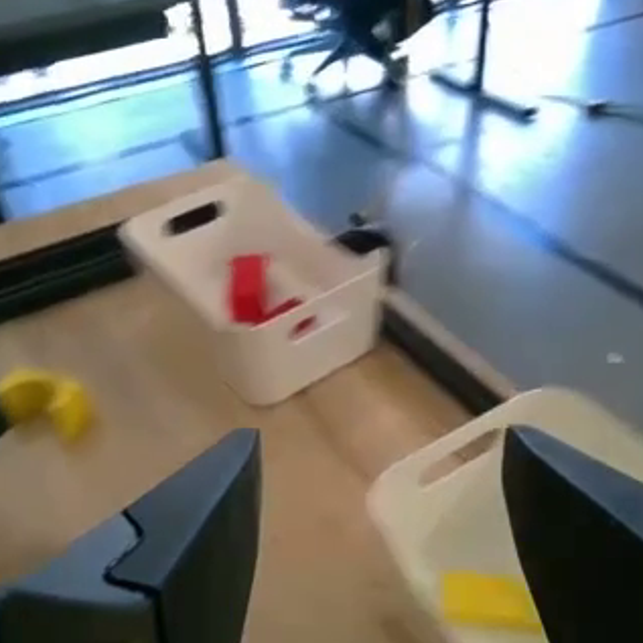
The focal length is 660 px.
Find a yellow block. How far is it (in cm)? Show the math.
Pixel: (487, 601)
Edge pixels: (489, 625), (494, 574)
Size in pixels = √((494 − 489)² + (625 − 574)²) = 51 px
Physical size ≈ 2.5 cm
Depth = focal length × physical size ÷ size in pixels = 660 × 2.5 ÷ 51 = 32.4 cm
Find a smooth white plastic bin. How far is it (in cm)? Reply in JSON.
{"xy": [276, 358], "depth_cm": 46.2}
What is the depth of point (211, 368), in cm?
52.7
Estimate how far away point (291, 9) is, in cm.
318.1
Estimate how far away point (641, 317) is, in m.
1.88
